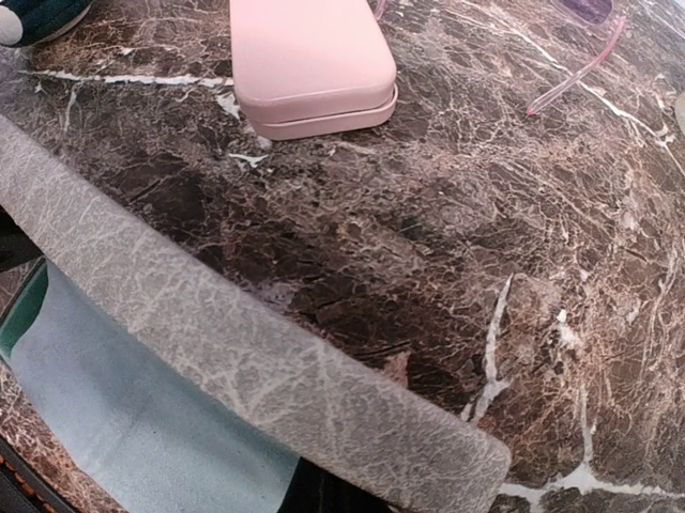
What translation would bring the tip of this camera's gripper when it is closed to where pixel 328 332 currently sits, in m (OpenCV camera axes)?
(-0.002, -0.024, 0.042)

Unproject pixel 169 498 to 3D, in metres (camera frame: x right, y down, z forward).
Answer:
(-0.058, 0.086, 0.103)

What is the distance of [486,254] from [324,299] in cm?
7.0

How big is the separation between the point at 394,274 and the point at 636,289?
130 millimetres

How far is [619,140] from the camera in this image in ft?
0.556

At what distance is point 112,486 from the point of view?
10.4 cm

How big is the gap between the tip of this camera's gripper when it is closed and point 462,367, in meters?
0.064

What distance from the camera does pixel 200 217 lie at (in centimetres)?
14.8

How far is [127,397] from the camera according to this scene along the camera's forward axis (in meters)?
0.110

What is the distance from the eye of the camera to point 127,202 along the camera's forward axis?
0.491 feet

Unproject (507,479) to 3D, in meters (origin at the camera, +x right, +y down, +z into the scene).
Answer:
(0.070, 0.089, 0.118)

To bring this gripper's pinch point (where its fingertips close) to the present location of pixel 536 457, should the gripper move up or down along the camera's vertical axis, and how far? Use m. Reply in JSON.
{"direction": "down", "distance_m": 0.031}

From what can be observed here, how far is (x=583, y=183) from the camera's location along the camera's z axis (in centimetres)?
15.8

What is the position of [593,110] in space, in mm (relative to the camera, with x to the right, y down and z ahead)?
(161, -91, 175)

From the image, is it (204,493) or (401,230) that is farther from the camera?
(401,230)

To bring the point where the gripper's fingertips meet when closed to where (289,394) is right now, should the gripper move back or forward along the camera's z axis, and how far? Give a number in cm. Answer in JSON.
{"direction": "back", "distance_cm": 4.3}

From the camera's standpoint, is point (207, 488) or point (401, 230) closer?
point (207, 488)

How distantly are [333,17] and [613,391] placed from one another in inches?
8.57

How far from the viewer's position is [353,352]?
5.24 inches

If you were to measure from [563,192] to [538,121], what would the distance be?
0.044 meters

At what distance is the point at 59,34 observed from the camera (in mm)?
187

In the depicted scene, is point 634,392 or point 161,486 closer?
point 161,486

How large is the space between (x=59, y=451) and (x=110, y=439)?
0.149 feet

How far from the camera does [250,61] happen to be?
0.138 meters

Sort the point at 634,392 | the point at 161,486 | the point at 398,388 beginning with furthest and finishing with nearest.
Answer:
the point at 634,392 → the point at 161,486 → the point at 398,388

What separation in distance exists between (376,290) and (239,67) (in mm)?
108

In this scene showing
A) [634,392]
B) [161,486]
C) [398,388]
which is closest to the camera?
[398,388]
